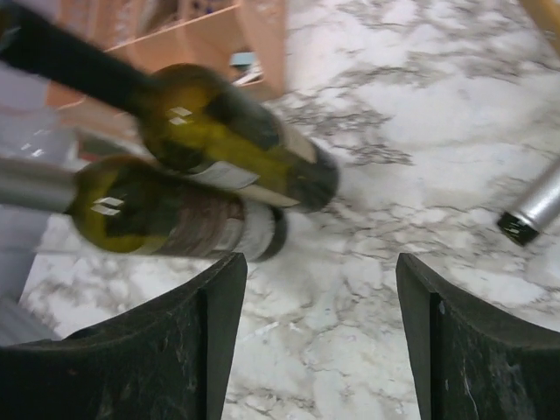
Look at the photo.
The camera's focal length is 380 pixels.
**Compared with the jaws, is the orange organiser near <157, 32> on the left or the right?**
Left.

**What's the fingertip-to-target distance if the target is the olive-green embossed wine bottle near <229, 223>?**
Approx. 17.5 centimeters.

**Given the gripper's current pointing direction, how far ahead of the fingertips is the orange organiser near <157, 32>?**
Approx. 35.5 centimeters.

